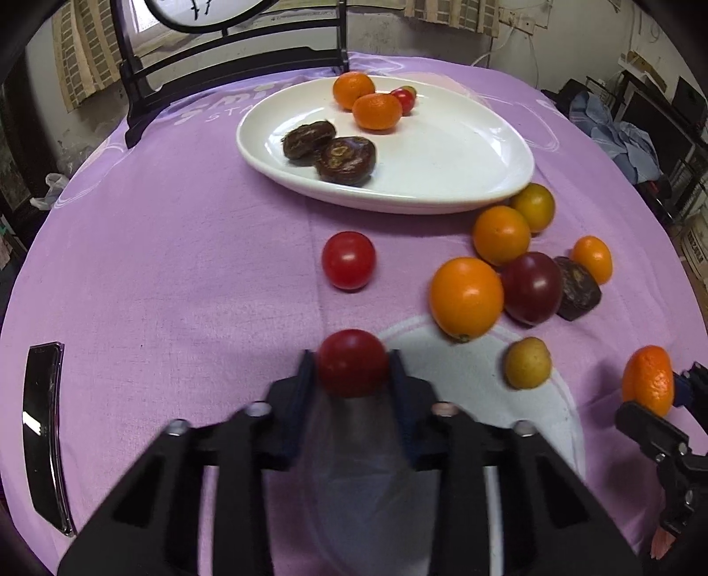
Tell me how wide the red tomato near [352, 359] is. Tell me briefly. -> The red tomato near [352, 359] is approximately 1.1 inches in width.
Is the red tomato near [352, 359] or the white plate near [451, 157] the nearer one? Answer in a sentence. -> Of the two, the red tomato near [352, 359] and the white plate near [451, 157], the one nearest the camera is the red tomato.
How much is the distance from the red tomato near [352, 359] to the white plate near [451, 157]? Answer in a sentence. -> Between the red tomato near [352, 359] and the white plate near [451, 157], the distance is 7.7 inches.
